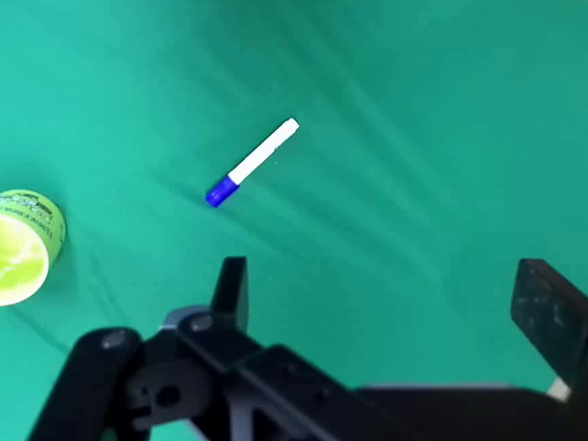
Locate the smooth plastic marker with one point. (254,160)
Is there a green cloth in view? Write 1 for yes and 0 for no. 1
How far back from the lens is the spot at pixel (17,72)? About 47.8cm.
